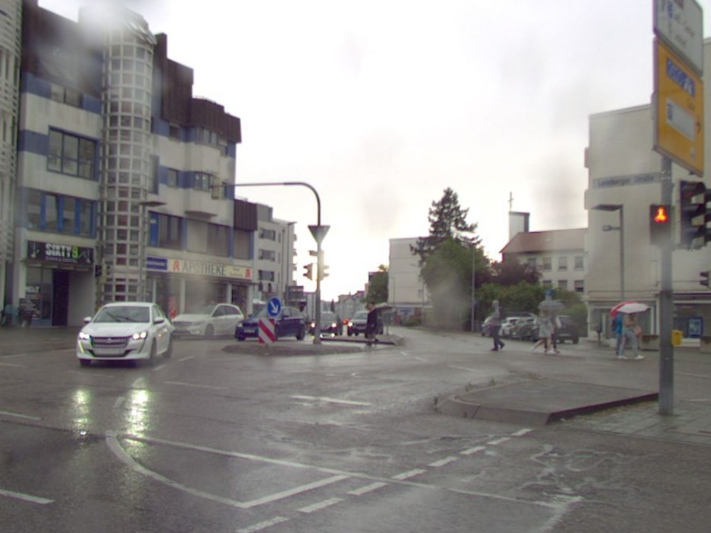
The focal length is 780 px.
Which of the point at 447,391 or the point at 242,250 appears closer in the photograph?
the point at 447,391

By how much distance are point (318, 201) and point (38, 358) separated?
11429 mm

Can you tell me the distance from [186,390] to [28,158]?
2985 cm

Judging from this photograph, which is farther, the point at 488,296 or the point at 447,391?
the point at 488,296

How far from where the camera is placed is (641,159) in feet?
166

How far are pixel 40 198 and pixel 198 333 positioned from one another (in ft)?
50.5

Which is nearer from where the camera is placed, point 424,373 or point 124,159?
point 424,373

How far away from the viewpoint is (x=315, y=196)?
2805 cm

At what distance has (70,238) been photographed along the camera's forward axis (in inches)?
1619

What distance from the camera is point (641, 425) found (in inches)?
409

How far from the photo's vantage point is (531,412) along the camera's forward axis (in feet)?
33.9

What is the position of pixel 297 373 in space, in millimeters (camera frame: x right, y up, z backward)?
(-1331, -2351, -17533)

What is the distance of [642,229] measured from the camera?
5015 cm

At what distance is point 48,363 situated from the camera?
18.8 meters

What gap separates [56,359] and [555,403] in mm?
14322

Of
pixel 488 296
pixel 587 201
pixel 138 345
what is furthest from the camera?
pixel 488 296

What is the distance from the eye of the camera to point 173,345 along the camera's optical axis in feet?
66.2

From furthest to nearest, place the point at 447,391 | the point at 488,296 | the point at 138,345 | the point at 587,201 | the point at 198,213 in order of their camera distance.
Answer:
the point at 488,296 → the point at 587,201 → the point at 198,213 → the point at 138,345 → the point at 447,391

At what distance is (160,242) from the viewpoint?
163ft

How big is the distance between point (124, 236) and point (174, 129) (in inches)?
378

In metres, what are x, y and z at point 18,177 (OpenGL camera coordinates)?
(-17.33, 4.43, -38.51)

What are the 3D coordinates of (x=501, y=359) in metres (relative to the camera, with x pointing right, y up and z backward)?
(4.21, -2.67, -23.29)

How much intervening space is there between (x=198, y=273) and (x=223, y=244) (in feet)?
11.9
